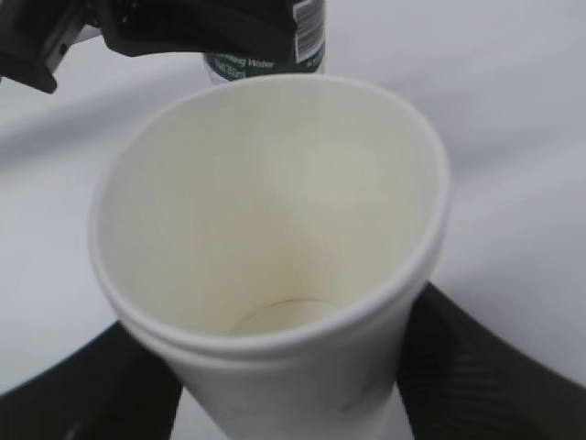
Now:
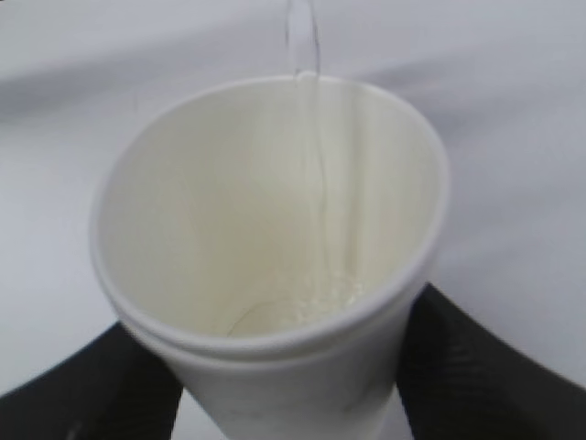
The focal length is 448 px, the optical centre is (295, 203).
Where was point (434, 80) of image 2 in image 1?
[443, 63]
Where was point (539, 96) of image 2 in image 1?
[546, 62]
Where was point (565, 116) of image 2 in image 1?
[573, 75]
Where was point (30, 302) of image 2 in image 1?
[96, 292]
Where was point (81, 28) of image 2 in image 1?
[109, 69]
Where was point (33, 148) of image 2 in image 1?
[80, 170]
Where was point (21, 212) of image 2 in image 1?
[77, 222]
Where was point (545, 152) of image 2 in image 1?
[559, 107]
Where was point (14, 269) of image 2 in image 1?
[77, 268]
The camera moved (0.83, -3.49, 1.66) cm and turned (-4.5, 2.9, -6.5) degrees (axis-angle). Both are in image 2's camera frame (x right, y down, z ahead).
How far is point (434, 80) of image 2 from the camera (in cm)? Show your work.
Match in image 1: (443, 63)
Lens distortion: small
With the camera's turn undone = (443, 63) rotated by (4.5, -2.9, 6.5) degrees = (439, 43)
Parallax in y = 43 - 80 = -37 px
Pixels from centre = 43 - 203 = -160 px
Depth = (focal length * move down - pixels from centre * move ahead) / parallax = (448 * (-3.49) - (-160) * 1.66) / (-37) = (-1563.52 - (-265.6)) / (-37) = -1297.92 / (-37) = 35.1 cm
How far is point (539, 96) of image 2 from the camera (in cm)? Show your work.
Match in image 1: (546, 62)
Lens distortion: small
With the camera's turn undone = (546, 62) rotated by (4.5, -2.9, 6.5) degrees = (539, 55)
Parallax in y = 55 - 96 = -41 px
Pixels from centre = 55 - 203 = -148 px
Depth = (focal length * move down - pixels from centre * move ahead) / parallax = (448 * (-3.49) - (-148) * 1.66) / (-41) = (-1563.52 - (-245.68)) / (-41) = -1317.84 / (-41) = 32.1 cm
